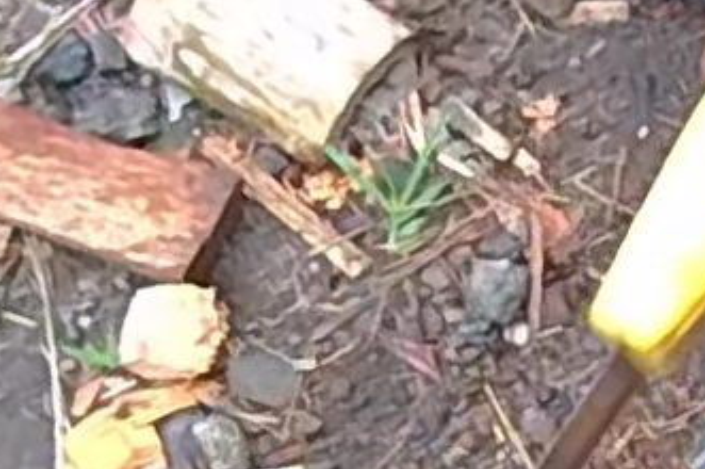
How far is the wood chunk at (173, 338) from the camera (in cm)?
61.9
